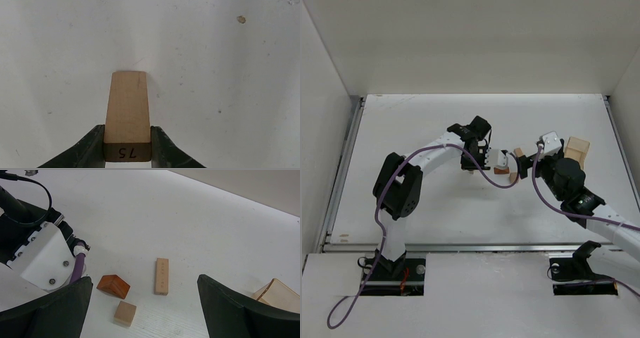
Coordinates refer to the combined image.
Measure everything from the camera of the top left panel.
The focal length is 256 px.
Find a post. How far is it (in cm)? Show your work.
Location: (128, 106)
Opposite edges: (106, 116), (148, 116)
Apparent size = 148 - 106 = 42 px
True size ~ 2.5 cm
Distance = focal length * true size / apparent size = 256 * 2.5 / 42 = 15.2 cm
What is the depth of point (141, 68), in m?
0.187
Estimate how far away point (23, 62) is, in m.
0.204
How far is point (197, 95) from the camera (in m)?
0.190
